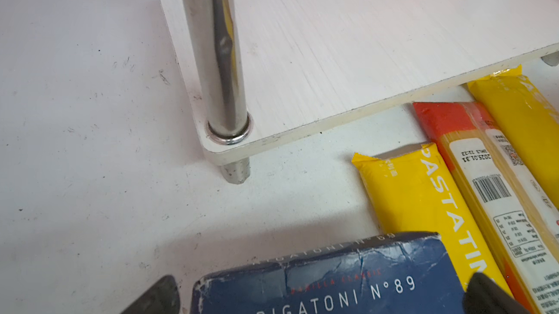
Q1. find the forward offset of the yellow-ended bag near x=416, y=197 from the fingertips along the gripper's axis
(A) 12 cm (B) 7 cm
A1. A

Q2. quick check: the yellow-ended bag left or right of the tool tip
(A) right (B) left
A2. A

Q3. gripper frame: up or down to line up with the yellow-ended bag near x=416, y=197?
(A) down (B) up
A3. A

